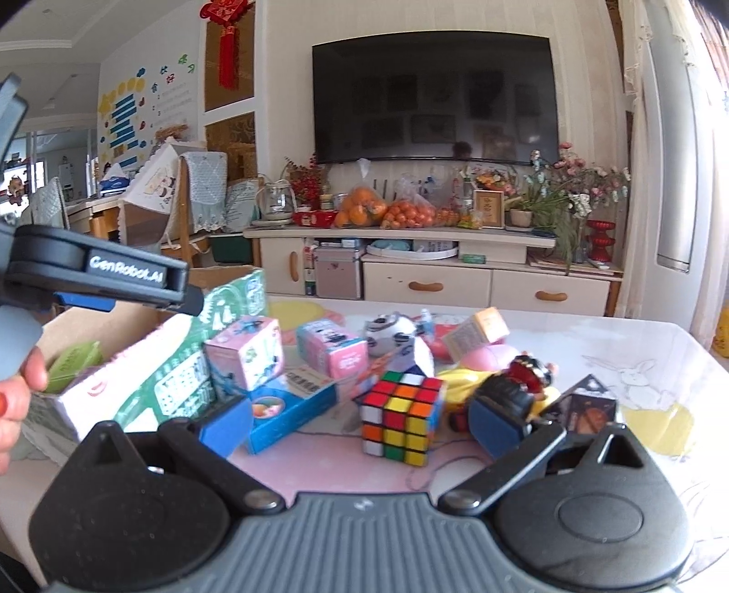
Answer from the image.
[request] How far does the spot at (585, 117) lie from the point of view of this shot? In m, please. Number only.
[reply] 1.104
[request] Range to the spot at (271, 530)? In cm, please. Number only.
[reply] 4.7
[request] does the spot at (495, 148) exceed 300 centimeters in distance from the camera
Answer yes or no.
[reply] No
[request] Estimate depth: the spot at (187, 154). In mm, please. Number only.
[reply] 1282
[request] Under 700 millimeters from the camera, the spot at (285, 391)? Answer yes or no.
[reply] Yes
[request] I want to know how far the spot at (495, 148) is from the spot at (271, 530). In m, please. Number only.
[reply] 1.573
